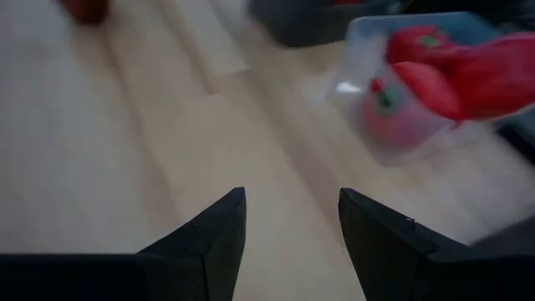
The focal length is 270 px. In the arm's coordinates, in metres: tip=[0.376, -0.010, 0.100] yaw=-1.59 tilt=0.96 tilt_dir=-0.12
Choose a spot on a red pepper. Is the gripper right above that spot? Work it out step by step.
Red pepper: pixel (491, 78)
Going straight down, the gripper lands at: (262, 262)
Offset right in the image ~ 0.193 m
Offset up in the image ~ 0.144 m
Image right, in the arm's axes = (cos(yaw), sin(yaw)) = (cos(-1.59), sin(-1.59)) = (-0.019, -1.000)
Image up, in the arm's axes = (-sin(yaw), cos(yaw)) = (1.000, -0.019)
Move = offset right * image right + offset up * image up = 0.193 * (-0.019, -1.000) + 0.144 * (1.000, -0.019) = (0.140, -0.196) m
Target = tip + move = (0.376, -0.010) + (0.140, -0.196) = (0.516, -0.206) m
Distance to move = sqrt(0.140**2 + (-0.196)**2) = 0.241 m
Lined up (within 0.02 m)? 0.241 >= 0.02, so no
